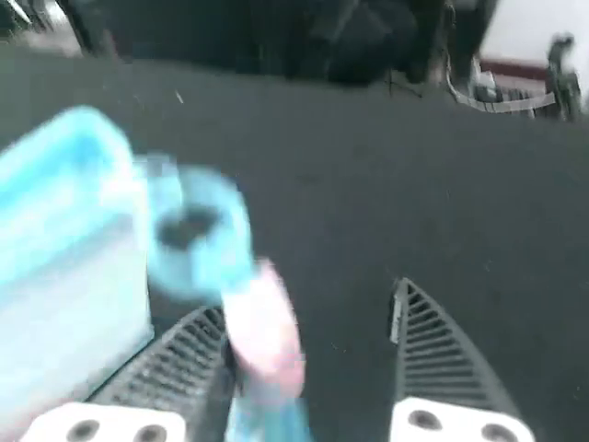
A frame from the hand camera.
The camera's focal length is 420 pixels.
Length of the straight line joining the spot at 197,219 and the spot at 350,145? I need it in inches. 5.5 in
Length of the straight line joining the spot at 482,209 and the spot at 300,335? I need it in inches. 6.4 in
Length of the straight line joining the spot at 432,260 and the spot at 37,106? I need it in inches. 15.2 in
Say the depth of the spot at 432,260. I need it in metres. 0.288 m
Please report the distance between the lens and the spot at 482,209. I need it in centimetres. 30.8 cm
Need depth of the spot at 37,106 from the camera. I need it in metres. 0.403 m
